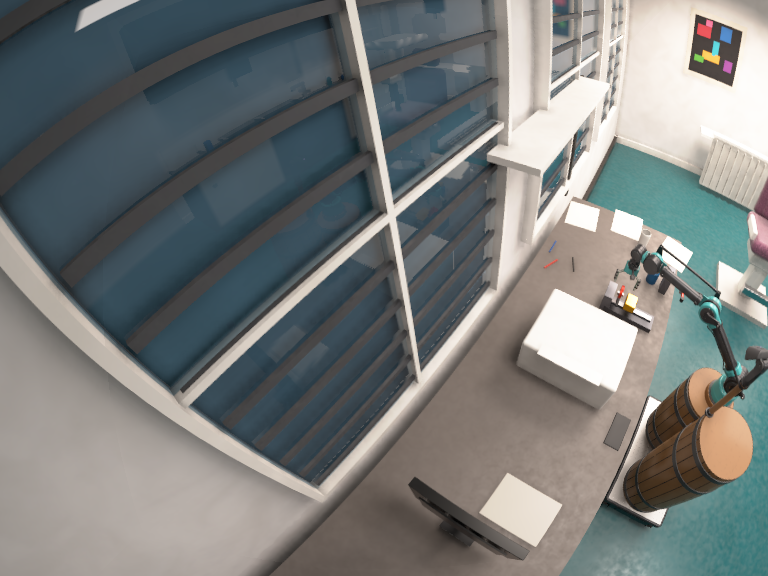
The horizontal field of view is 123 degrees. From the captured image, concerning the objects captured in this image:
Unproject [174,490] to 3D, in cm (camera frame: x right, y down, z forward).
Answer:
(-55.2, 53.4, 72.6)

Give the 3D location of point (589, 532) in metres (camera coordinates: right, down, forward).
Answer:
(1.289, 1.533, 1.615)

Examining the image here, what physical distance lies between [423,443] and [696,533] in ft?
7.082

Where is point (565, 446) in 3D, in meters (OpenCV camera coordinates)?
(0.824, 0.720, 1.373)

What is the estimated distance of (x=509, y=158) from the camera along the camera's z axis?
3.779 ft

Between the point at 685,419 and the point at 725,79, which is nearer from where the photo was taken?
the point at 685,419

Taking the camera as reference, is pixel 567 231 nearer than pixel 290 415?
No

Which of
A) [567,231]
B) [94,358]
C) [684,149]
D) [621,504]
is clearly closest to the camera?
[94,358]

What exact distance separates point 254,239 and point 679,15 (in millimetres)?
5732

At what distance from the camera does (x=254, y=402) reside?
783 millimetres

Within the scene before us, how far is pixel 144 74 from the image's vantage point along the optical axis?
33.9 cm

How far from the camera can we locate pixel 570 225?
230.5 cm

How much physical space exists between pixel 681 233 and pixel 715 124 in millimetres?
2140

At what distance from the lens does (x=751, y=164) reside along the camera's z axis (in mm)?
2713

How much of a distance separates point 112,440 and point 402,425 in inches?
59.39

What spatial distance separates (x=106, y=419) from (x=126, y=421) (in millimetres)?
47

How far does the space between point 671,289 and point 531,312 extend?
1038mm

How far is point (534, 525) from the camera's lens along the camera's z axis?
116.6 cm

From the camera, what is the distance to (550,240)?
2236mm

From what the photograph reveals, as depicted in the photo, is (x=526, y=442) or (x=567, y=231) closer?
(x=526, y=442)

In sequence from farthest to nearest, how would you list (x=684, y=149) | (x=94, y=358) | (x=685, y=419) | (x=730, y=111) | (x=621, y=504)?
(x=684, y=149) > (x=730, y=111) > (x=621, y=504) > (x=685, y=419) > (x=94, y=358)

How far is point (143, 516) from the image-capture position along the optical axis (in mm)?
659

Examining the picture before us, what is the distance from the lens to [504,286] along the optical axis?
223.0 centimetres
